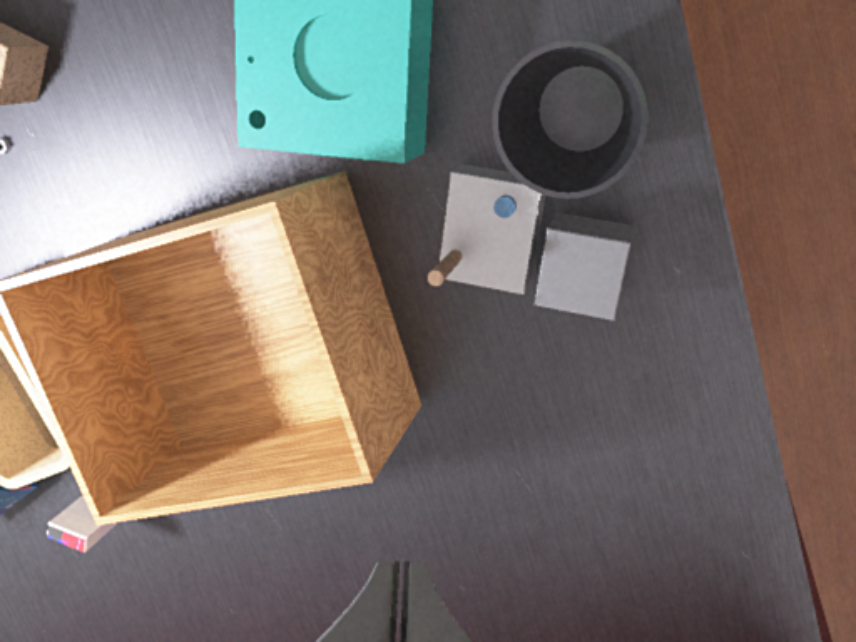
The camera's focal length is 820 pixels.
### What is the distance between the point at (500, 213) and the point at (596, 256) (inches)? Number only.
2.4

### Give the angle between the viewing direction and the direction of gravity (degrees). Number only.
24

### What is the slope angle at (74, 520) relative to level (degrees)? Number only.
90

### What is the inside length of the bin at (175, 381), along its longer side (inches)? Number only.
7.5

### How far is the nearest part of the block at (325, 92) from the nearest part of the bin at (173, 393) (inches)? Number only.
0.6

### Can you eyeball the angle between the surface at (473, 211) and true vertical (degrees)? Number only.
90

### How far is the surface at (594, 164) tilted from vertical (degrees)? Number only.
9

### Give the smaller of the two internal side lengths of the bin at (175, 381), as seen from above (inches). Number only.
6.2

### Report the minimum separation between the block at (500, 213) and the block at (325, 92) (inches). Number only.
1.0

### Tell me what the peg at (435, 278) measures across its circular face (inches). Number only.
0.3

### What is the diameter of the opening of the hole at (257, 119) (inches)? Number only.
0.4

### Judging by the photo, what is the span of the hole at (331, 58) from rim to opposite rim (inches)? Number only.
1.8

